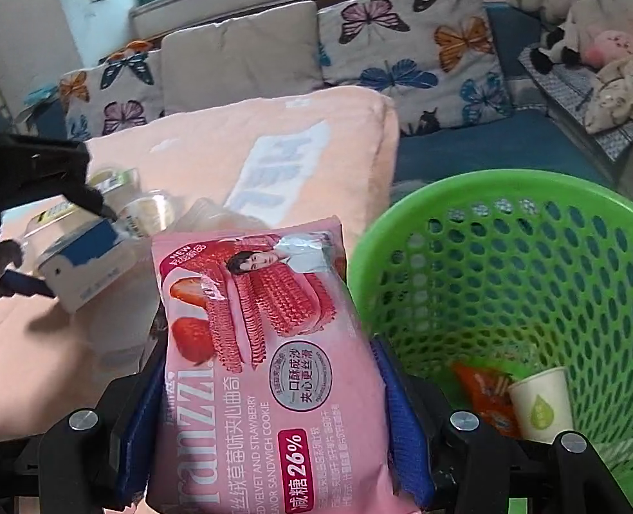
Question: Give a pixel on the paper cup, and its distance along the optical axis in inches.
Answer: (x=543, y=406), 12.0 inches

Question: Where in the image can you see the pink strawberry cookie packet?
Answer: (x=264, y=399)

Question: Point to the orange wrapper.
Answer: (x=482, y=387)

